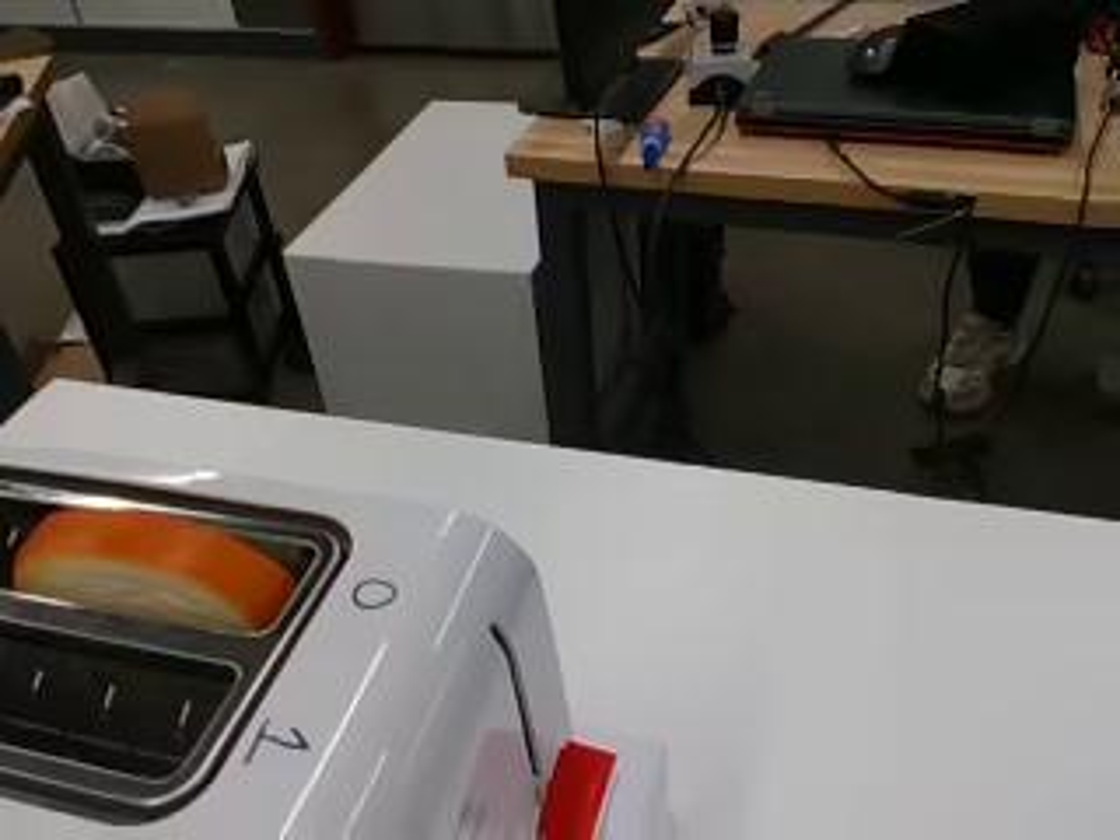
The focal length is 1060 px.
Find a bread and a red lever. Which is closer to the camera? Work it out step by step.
Bread: at (148, 568), depth ≈ 32.9 cm
Red lever: at (575, 789), depth ≈ 37.6 cm
Depths: 32.9 < 37.6
Closer: bread
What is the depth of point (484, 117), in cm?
192.2
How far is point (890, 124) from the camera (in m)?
1.24
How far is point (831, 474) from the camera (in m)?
2.01
